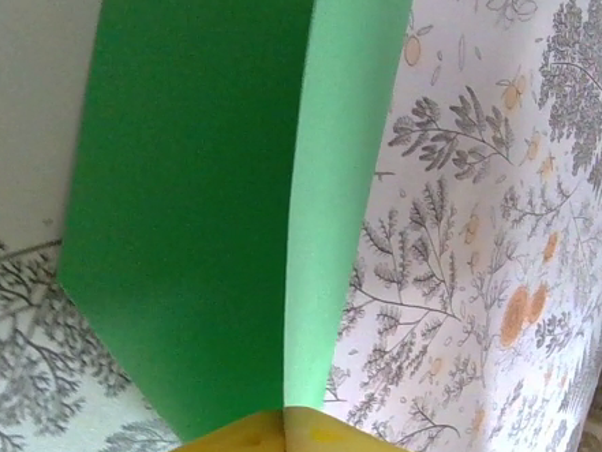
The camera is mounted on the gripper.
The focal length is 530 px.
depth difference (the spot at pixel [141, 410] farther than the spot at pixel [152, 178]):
32 mm.
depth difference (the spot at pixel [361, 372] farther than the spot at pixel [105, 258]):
103 mm.
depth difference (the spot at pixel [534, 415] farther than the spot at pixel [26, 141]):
332 mm.
